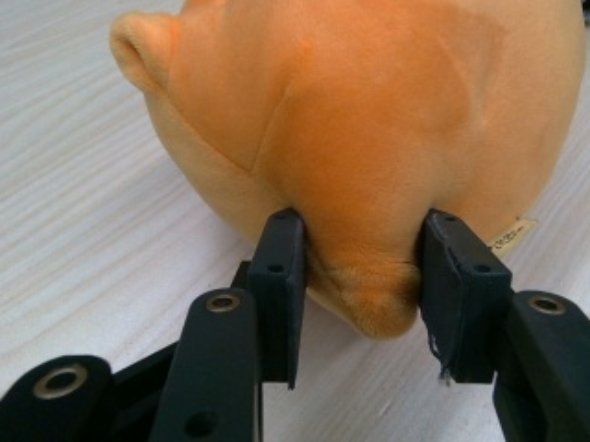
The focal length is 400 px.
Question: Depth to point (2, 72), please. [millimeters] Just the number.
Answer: 239

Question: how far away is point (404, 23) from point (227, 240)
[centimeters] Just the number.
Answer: 10.9

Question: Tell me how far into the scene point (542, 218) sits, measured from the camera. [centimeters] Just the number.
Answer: 17.1

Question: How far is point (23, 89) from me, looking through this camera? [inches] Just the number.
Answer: 9.1

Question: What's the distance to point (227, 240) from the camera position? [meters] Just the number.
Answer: 0.171

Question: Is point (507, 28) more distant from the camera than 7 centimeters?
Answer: Yep

